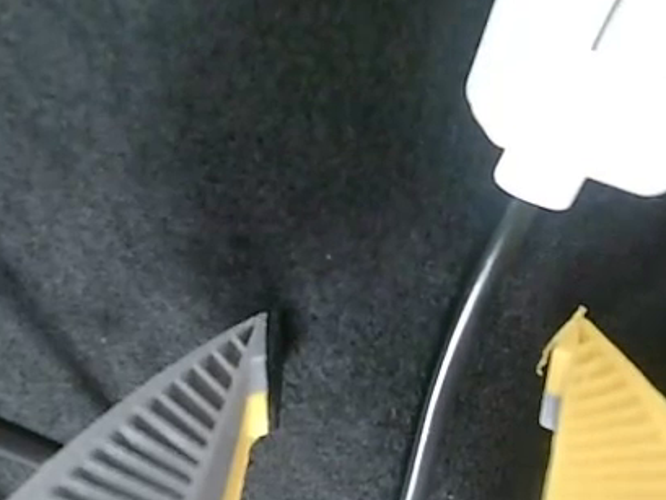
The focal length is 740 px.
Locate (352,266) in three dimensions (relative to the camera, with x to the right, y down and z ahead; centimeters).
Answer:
(0.3, 0.3, 12.3)

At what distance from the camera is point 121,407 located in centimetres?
9.6

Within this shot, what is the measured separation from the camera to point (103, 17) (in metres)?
0.106

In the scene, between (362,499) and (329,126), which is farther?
(362,499)

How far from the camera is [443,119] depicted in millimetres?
112

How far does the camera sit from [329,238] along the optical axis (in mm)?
121

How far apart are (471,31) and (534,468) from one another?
3.25 inches

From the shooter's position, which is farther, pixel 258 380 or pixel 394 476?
pixel 394 476

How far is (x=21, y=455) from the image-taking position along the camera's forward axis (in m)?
0.138

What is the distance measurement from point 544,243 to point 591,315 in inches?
0.64

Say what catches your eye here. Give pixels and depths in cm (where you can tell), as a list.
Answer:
- black cable (440, 383)
- white rectangular outlet socket (657, 5): 8.3 cm

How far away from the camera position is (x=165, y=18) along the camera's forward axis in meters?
0.106

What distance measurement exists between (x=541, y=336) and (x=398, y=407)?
0.029 metres

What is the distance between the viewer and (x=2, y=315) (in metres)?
0.128

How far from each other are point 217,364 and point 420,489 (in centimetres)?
5.6

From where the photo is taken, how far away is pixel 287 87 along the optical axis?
0.110 m

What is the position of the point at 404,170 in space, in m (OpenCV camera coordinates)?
(0.011, -0.013, 0.116)
